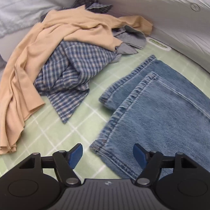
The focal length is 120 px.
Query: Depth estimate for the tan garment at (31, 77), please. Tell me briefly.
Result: The range from the camera to the tan garment at (31, 77) is 21.4 cm.
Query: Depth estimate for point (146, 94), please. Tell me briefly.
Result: The range from the camera to point (146, 94) is 22.2 cm.
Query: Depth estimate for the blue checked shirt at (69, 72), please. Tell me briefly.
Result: The range from the camera to the blue checked shirt at (69, 72) is 22.2 cm.
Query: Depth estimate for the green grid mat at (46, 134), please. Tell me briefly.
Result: The range from the camera to the green grid mat at (46, 134) is 19.1 cm.
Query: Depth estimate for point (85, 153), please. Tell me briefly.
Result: The range from the camera to point (85, 153) is 17.5 cm.
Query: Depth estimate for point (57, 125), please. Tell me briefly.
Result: The range from the camera to point (57, 125) is 20.0 cm.
